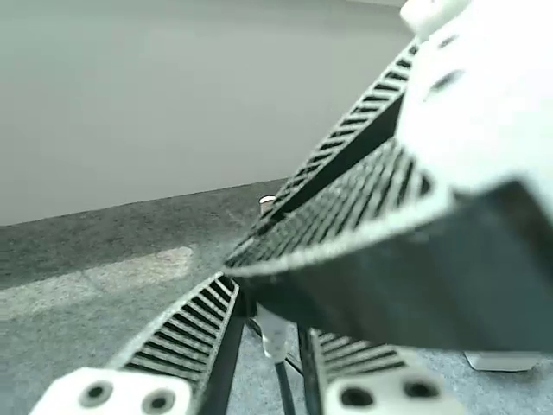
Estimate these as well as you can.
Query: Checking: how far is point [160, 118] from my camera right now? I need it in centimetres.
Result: 42.9cm
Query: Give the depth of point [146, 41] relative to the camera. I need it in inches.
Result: 15.2in
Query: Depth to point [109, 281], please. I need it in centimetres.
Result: 36.3cm
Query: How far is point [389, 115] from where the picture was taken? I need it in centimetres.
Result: 8.7cm
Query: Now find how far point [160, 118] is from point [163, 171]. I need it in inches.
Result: 2.5in
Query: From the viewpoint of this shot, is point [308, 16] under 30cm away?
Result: No
